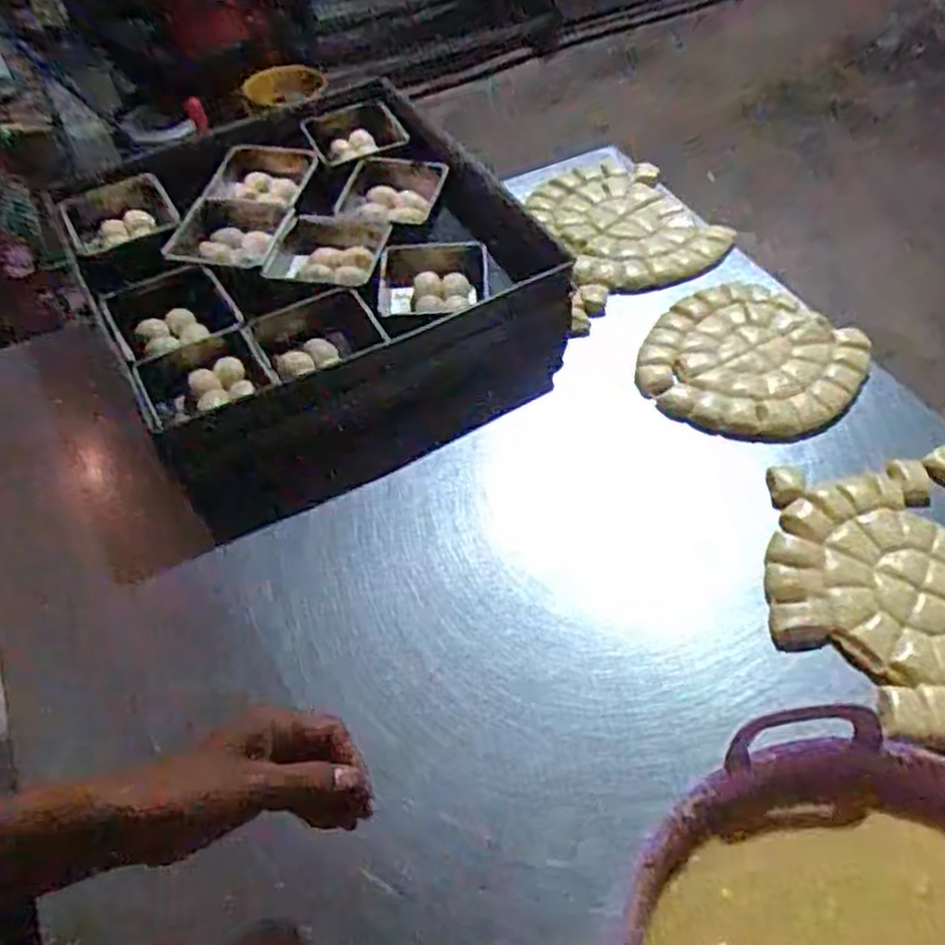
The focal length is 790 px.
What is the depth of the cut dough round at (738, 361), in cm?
83.8
